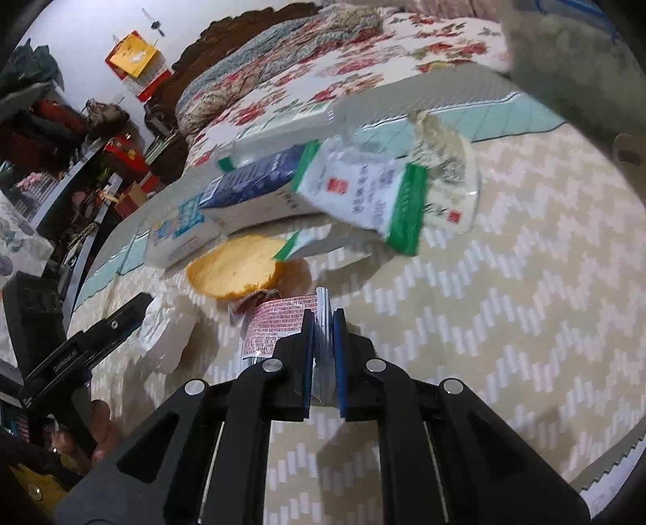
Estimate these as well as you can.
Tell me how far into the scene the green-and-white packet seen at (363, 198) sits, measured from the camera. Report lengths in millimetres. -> It's about 158 mm away.
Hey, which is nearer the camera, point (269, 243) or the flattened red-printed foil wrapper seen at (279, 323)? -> The flattened red-printed foil wrapper seen at (279, 323).
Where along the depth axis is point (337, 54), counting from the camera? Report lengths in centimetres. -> Somewhere near 86.2 cm.
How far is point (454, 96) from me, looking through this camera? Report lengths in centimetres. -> It's roughly 24.4 cm from the lens.
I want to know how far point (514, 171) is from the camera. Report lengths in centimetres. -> It's about 15.2 cm away.
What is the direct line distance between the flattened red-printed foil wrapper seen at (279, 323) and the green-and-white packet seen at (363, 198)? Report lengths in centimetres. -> I'd say 9.4 cm.
